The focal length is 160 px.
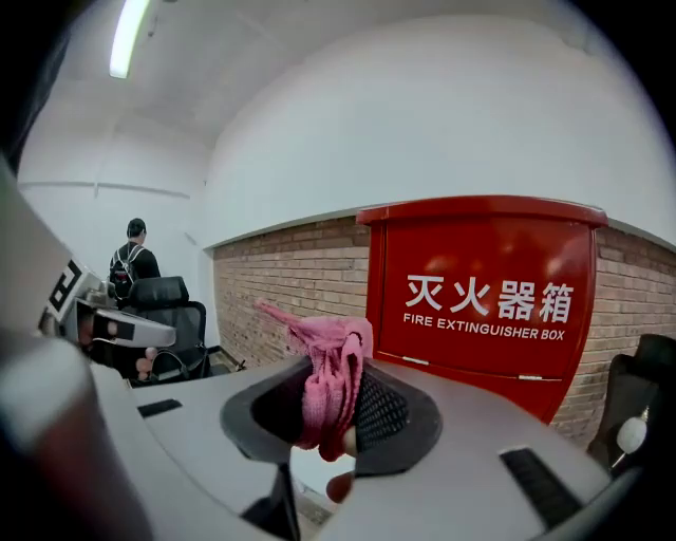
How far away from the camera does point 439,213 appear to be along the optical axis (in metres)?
0.17

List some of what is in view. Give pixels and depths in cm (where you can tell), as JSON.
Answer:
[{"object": "person", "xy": [132, 259]}, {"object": "cloth", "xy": [330, 371], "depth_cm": 7.9}]

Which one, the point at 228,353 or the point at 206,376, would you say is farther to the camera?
the point at 228,353

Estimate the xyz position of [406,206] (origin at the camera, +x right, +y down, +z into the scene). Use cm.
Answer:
(9.4, -9.4, 18.8)

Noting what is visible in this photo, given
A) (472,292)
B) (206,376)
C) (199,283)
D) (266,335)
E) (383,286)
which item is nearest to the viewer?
(472,292)

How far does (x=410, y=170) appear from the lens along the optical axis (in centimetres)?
49.8

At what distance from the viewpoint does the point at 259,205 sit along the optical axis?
993 millimetres

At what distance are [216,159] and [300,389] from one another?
289.0 centimetres

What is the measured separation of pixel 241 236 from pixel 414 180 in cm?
125.1

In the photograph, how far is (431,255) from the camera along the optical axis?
0.595 feet

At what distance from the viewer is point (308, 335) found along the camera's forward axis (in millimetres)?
83

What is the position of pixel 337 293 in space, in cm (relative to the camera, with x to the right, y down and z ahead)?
(1.9, 8.2, 84.9)

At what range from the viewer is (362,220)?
0.23m

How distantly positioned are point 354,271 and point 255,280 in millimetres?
911

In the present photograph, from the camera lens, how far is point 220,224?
139.5cm

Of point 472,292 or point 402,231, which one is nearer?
point 472,292

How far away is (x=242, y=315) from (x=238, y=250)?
2.108 ft

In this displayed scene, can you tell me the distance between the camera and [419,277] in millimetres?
191
